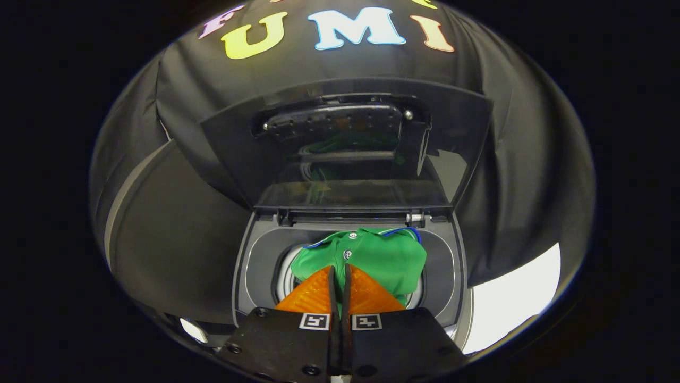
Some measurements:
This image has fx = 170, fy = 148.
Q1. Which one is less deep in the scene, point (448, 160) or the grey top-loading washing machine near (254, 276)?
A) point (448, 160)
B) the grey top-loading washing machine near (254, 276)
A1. A

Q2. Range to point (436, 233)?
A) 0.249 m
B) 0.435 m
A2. A

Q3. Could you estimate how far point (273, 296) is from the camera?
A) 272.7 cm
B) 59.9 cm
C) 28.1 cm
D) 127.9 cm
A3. C

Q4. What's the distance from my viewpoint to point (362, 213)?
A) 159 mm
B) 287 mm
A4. B

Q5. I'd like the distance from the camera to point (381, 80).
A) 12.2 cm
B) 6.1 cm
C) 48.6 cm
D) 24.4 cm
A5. A

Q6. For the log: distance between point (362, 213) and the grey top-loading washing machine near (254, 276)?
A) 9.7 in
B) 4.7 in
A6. A

